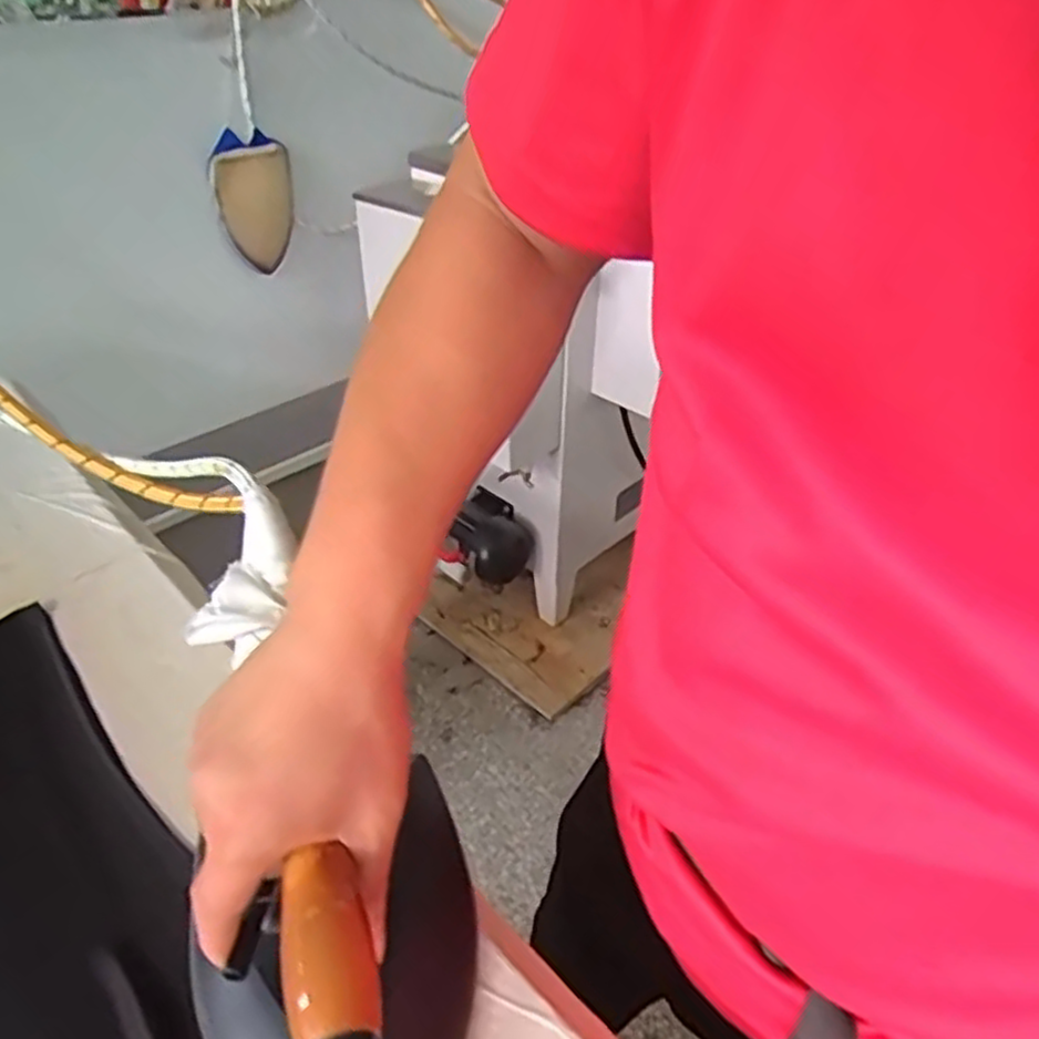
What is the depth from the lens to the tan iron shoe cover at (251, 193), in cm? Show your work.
Opposite edges: (256, 128), (269, 275)
True size parallel to the image plane ≈ 24.6 cm
Size in the image = √((269 - 256)² + (275 - 128)²) = 148 px
Focal length ≈ 790 px
Depth = focal length · true size / size in the image = 790 · 24.6 / 148 = 131.3 cm
